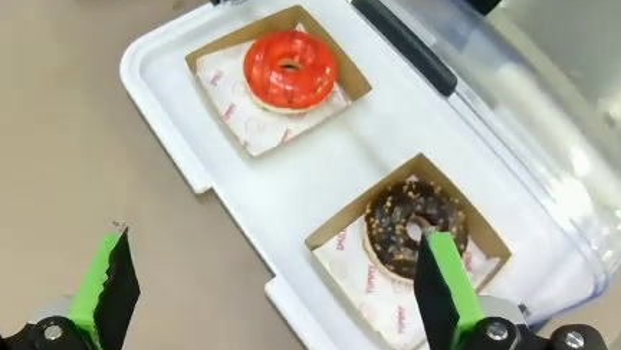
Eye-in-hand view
More than 2 inches wide: is that true of the red-glazed donut @ (291, 68)?
yes

How far is the red-glazed donut @ (291, 68) away from the dark chocolate donut @ (406, 203)? Measure in inches. Just the number.
6.8

